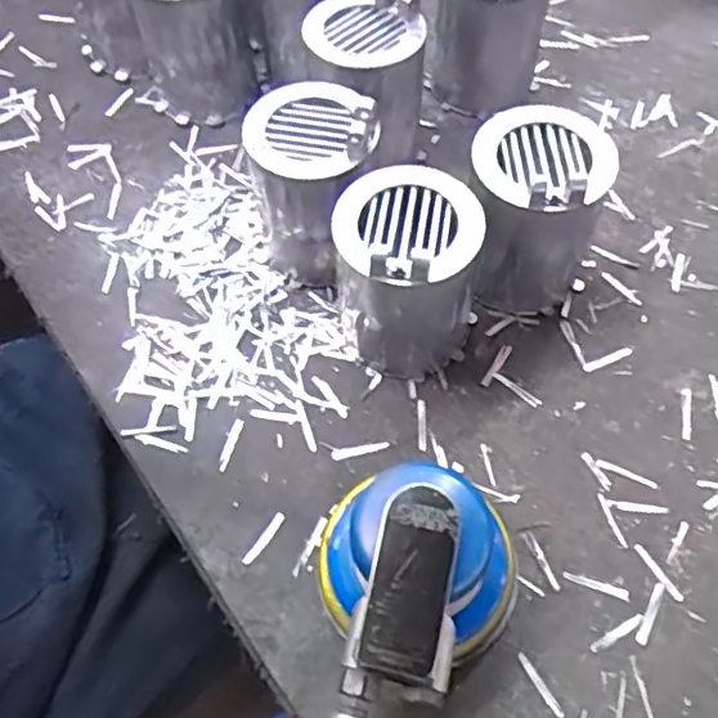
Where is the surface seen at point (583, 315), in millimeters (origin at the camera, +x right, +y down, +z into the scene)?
(162, -31, 520)

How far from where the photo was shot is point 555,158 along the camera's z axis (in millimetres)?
448

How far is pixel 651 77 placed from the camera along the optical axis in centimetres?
63.8

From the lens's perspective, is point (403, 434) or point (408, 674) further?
point (403, 434)

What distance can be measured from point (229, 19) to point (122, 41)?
4.63 inches

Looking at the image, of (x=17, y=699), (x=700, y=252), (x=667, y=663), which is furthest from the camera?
(x=700, y=252)

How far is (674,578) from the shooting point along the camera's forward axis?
42.1 cm

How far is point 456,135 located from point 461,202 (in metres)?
0.23

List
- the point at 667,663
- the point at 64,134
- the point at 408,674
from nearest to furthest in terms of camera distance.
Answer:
the point at 408,674
the point at 667,663
the point at 64,134

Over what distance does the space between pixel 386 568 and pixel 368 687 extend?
0.06 metres

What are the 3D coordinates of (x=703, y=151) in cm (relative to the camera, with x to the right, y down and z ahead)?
(28.3, -17.1, 59.4)

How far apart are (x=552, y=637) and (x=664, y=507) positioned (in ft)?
0.36

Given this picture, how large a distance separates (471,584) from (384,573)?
53 mm

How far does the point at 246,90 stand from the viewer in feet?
2.10

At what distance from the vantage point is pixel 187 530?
0.45 metres

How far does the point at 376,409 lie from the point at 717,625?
237mm

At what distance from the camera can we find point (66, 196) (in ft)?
1.98

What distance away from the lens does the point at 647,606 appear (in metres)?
0.41

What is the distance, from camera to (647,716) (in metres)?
0.39

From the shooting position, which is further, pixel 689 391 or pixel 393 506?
pixel 689 391

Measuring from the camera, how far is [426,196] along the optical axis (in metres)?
0.44

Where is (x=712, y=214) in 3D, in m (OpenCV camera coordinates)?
(0.273, -0.112, 0.557)

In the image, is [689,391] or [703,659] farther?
[689,391]
